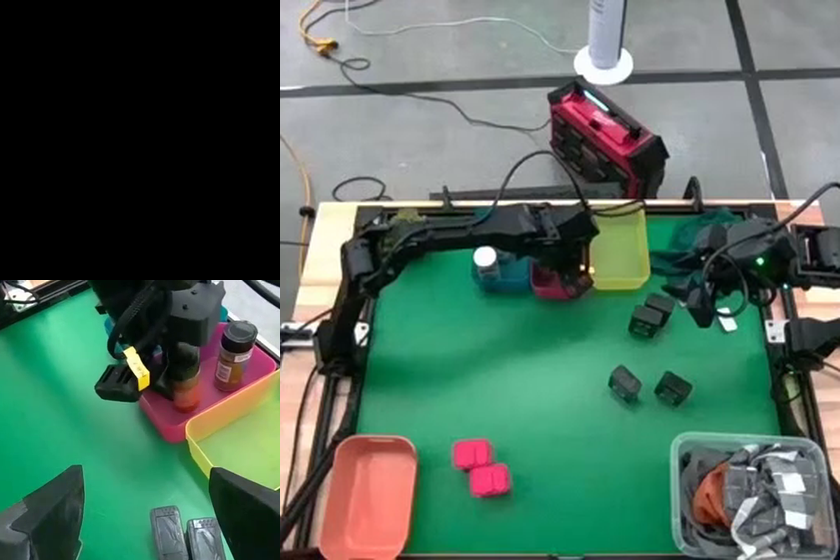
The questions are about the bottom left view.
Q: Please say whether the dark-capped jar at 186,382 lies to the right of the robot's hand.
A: Yes.
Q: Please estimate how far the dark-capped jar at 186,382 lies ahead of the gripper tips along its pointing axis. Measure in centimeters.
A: 26.2
